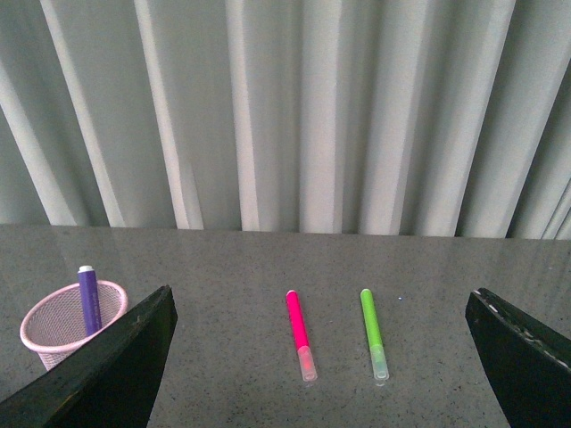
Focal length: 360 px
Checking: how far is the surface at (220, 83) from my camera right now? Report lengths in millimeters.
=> 567 mm
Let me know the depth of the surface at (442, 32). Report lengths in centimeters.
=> 50.6 cm
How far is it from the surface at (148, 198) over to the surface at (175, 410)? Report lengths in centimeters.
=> 43.0 cm
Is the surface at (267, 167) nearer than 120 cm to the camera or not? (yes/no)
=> Yes
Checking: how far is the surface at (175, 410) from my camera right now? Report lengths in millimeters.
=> 355 mm
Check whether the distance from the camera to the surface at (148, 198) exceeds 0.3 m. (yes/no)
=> Yes
